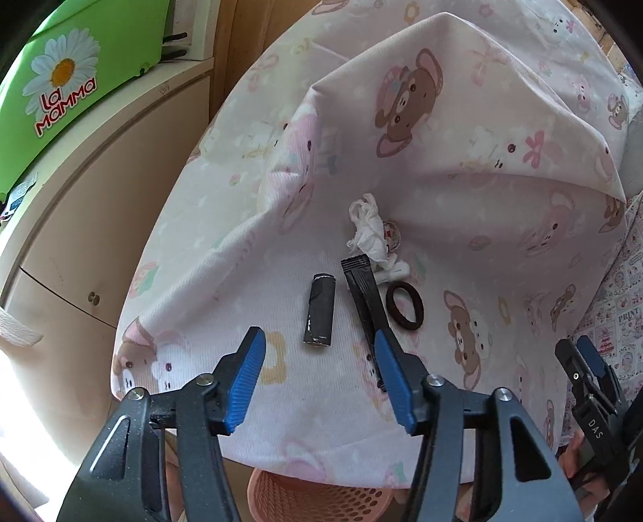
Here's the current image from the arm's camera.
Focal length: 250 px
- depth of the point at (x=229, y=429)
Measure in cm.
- About 6 cm from the camera.
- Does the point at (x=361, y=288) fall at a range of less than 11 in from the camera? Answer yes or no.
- yes
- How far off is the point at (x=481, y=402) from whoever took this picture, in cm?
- The camera is 6 cm from the point at (x=481, y=402).
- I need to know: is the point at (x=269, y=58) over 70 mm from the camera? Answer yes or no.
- yes
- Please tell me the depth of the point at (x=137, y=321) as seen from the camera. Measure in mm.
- I'd estimate 112 mm.
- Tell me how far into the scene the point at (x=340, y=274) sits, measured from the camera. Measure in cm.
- 19 cm from the camera.
